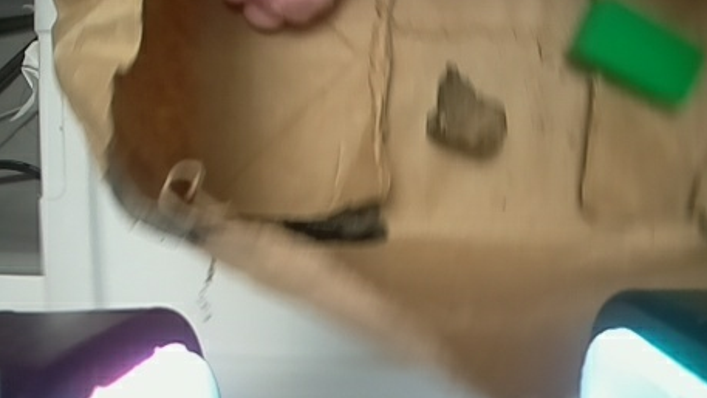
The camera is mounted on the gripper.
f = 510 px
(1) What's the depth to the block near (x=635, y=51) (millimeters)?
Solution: 259 millimeters
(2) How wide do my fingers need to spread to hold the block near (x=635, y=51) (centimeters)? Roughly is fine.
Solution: 4 centimeters
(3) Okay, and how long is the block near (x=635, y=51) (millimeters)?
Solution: 68 millimeters
